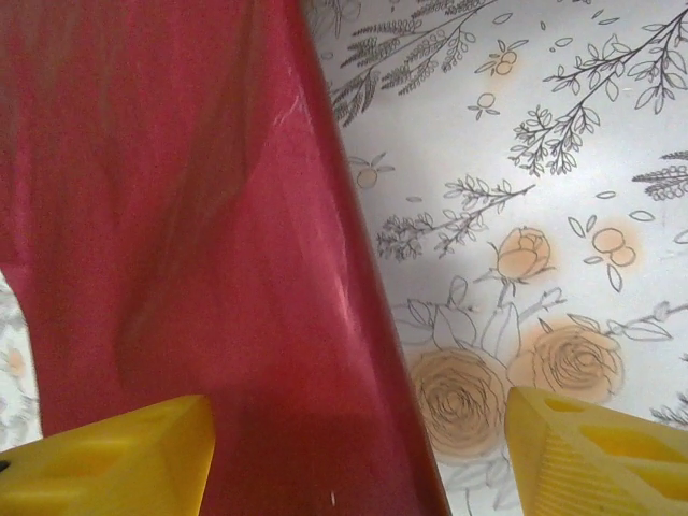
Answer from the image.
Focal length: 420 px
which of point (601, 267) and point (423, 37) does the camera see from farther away point (423, 37)
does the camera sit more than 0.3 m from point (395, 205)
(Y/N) N
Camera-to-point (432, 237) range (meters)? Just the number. 0.156
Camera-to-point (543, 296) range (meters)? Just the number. 0.140
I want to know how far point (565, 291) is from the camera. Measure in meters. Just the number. 0.138
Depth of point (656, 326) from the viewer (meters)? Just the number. 0.128
